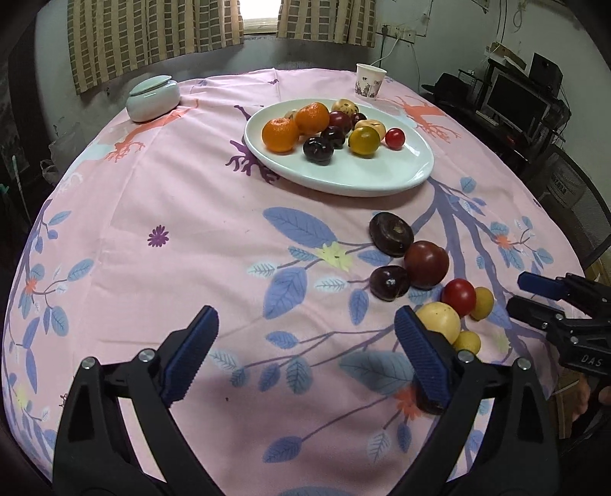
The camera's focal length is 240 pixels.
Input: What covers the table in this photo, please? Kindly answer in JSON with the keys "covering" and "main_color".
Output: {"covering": "tablecloth", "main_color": "pink"}
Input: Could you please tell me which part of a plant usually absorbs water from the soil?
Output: The roots usually absorb water from the soil.
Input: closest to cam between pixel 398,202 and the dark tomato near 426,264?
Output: dark tomato near 426,264
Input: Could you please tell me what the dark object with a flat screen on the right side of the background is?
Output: It appears to be a computer monitor.
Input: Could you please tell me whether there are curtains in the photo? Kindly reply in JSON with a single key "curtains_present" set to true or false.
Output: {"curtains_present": true}
